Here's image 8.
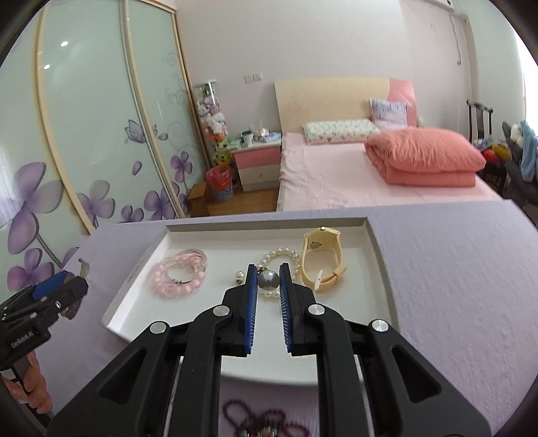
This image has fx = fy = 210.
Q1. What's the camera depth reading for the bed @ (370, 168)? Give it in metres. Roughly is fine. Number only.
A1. 1.1

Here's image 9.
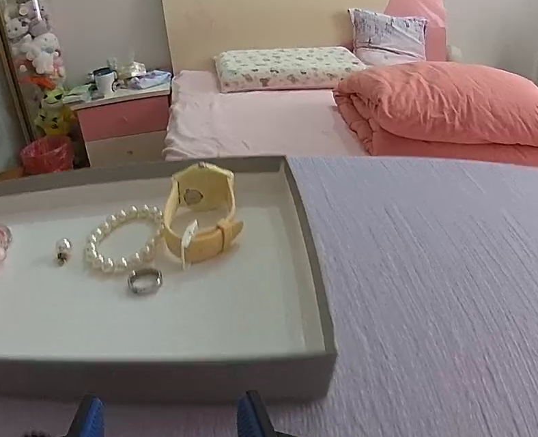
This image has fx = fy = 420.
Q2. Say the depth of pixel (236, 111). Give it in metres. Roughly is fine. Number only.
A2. 1.5

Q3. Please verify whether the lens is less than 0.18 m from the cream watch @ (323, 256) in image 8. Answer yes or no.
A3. no

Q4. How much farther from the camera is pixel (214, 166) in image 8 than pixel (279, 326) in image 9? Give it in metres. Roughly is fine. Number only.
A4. 2.0

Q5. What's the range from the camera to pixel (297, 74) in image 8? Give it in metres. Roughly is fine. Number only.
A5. 1.7

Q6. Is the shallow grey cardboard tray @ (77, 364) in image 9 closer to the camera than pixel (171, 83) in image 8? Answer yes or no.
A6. yes

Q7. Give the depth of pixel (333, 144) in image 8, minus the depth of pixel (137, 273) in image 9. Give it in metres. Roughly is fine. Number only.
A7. 1.3

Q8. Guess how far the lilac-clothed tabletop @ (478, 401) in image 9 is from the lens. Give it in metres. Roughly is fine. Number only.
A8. 0.2

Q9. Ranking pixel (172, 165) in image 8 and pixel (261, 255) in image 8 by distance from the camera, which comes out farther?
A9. pixel (172, 165) in image 8

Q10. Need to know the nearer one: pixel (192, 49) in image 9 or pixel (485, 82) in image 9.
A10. pixel (485, 82) in image 9

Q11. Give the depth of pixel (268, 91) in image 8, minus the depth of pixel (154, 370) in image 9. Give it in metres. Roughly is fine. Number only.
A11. 1.6

